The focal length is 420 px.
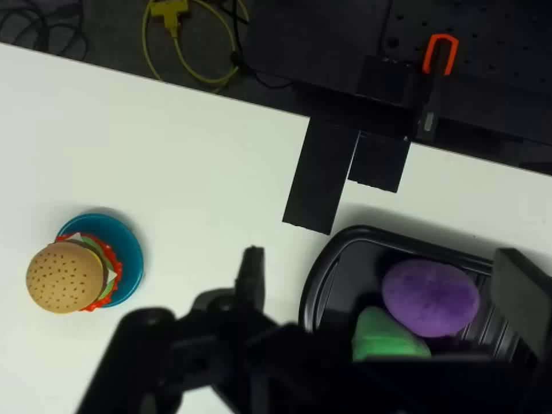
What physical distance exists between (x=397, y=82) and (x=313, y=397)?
16.60 inches

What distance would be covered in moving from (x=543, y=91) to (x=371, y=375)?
0.45 metres

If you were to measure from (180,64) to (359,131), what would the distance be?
95.0 cm

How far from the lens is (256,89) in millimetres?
1198

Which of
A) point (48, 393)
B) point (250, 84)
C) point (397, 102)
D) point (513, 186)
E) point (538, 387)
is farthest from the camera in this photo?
point (250, 84)

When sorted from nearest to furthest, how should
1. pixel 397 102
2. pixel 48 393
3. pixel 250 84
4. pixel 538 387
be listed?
pixel 538 387
pixel 397 102
pixel 48 393
pixel 250 84

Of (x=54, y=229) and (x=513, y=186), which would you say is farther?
(x=54, y=229)

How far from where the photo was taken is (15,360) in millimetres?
481

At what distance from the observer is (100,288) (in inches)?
16.45

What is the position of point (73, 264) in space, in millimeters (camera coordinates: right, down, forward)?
(-189, 54, 404)

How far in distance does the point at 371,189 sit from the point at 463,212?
0.09 m

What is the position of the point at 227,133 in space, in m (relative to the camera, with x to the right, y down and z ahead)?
(-0.048, -0.075, 0.431)

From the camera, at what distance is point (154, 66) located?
48.79 inches

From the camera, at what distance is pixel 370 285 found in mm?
419

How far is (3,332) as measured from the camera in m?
0.48

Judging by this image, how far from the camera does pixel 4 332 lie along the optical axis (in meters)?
0.48

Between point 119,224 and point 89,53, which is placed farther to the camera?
point 89,53

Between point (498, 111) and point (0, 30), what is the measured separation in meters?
1.42

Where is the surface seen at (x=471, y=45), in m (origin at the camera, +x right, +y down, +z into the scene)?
(0.202, -0.168, 0.429)

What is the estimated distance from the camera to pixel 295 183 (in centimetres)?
42.7

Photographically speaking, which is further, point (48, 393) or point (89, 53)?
point (89, 53)

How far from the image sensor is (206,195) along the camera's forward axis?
441 millimetres

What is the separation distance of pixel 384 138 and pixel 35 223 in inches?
14.93
